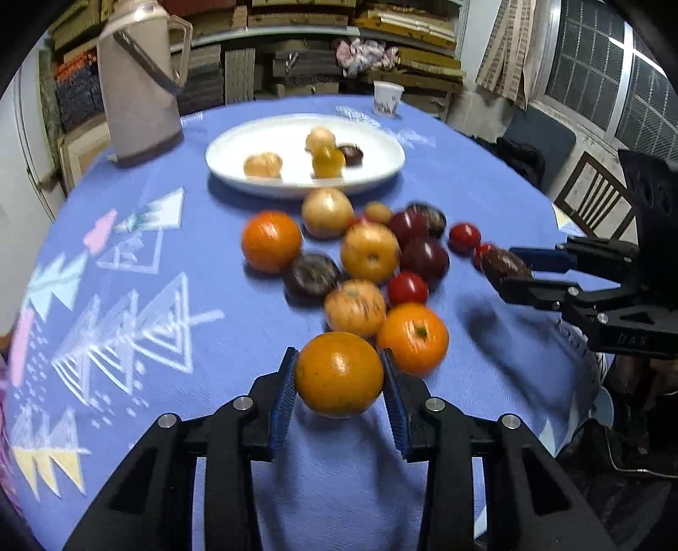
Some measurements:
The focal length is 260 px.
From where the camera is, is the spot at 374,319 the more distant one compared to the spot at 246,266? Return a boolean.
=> False
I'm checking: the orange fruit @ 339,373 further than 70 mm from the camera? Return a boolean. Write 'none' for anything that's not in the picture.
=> True
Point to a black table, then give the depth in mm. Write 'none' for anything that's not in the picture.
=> none
